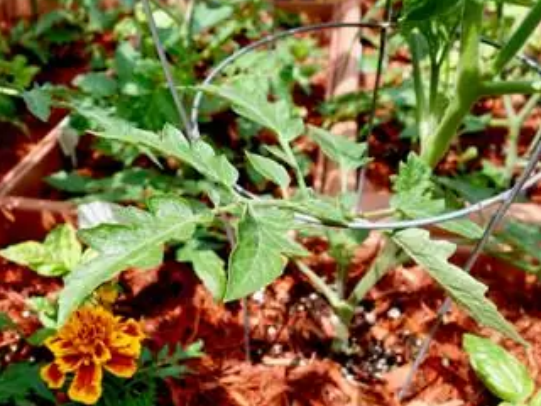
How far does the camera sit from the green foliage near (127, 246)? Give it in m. About 0.642 m from the camera.
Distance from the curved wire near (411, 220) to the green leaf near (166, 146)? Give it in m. Somewhere around 0.190 m.
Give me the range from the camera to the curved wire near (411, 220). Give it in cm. Somewhere near 72.7 cm.
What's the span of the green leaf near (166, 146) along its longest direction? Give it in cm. Looks like 11.8 cm.
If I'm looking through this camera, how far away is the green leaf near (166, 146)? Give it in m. 0.686 m.
